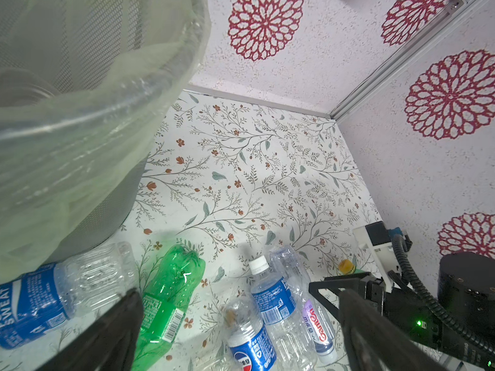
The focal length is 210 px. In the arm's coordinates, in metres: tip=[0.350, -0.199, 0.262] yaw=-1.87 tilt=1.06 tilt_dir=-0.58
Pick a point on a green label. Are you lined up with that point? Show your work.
Green label: pixel (163, 316)
Spot straight below the gripper: (171, 308)
Gap right in the image ~ -0.008 m
Gap up in the image ~ -0.008 m
Image right, in the arm's axes = (cos(yaw), sin(yaw)) = (cos(-1.87), sin(-1.87)) = (-0.295, -0.956)
Image up, in the arm's axes = (-sin(yaw), cos(yaw)) = (0.956, -0.295)
Move = gap right * image right + gap up * image up = -0.008 * (-0.295, -0.956) + (-0.008) * (0.956, -0.295) = (-0.005, 0.010) m
Target = tip + move = (0.350, -0.199) + (-0.005, 0.010) = (0.345, -0.189) m
Length of the move = sqrt((-0.005)**2 + 0.010**2) = 0.011 m
Lined up (within 0.02 m)? 0.011 < 0.02, so yes
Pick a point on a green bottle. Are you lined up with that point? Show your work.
Green bottle: pixel (169, 290)
Spot straight below the gripper: (171, 308)
Gap right in the image ~ -0.006 m
Gap up in the image ~ 0.018 m
Image right, in the arm's axes = (cos(yaw), sin(yaw)) = (cos(-1.87), sin(-1.87)) = (-0.295, -0.956)
Image up, in the arm's axes = (-sin(yaw), cos(yaw)) = (0.956, -0.295)
Move = gap right * image right + gap up * image up = -0.006 * (-0.295, -0.956) + 0.018 * (0.956, -0.295) = (0.019, 0.000) m
Target = tip + move = (0.350, -0.199) + (0.019, 0.000) = (0.369, -0.199) m
Length of the move = sqrt(0.019**2 + 0.000**2) = 0.019 m
Lined up (within 0.02 m)? 0.019 < 0.02, so yes
